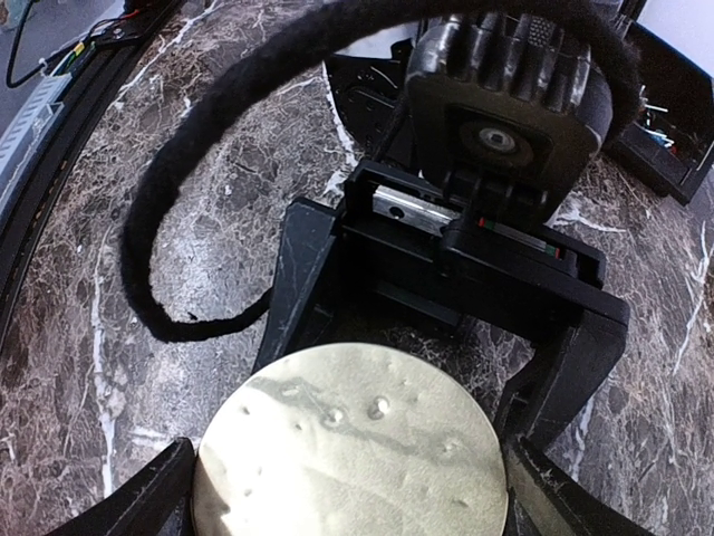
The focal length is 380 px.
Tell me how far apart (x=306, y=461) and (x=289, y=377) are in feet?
0.076

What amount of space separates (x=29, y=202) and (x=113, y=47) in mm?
216

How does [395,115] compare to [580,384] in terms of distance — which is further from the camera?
[395,115]

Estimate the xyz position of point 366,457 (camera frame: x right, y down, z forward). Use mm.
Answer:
(5, 47, 87)

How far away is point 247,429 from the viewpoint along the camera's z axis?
9.1 cm

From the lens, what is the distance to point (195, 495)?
3.18 inches

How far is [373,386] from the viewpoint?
98 millimetres

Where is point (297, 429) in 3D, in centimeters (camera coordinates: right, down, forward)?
(-1.2, 4.1, 9.1)

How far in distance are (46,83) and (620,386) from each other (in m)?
0.561

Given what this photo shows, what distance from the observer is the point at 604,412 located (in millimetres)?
167

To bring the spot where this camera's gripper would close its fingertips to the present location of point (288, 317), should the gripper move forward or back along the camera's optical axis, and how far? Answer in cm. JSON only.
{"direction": "forward", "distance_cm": 2.8}

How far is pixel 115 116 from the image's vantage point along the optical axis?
26.2 cm

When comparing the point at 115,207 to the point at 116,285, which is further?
the point at 115,207

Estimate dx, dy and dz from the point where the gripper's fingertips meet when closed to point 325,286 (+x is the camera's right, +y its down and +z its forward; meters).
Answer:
(-0.008, -0.046, 0.043)

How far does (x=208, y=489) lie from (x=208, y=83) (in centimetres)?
30.0

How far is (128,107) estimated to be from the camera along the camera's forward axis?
26.6cm

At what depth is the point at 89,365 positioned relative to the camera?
170 mm

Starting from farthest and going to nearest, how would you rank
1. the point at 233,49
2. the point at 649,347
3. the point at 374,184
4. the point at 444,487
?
the point at 233,49
the point at 649,347
the point at 374,184
the point at 444,487

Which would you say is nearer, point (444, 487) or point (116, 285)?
point (444, 487)

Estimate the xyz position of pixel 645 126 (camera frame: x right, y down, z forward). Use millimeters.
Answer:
(285, -135, 270)

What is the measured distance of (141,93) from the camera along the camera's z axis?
27.6 cm

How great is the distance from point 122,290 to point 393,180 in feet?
0.527

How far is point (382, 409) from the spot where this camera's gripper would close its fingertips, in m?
0.018

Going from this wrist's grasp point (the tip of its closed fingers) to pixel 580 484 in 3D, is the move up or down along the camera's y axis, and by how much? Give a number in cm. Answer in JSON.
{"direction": "down", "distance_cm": 5.9}

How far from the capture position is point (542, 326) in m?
0.124

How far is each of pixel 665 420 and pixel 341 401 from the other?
21.4 centimetres

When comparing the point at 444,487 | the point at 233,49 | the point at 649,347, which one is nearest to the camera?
the point at 444,487
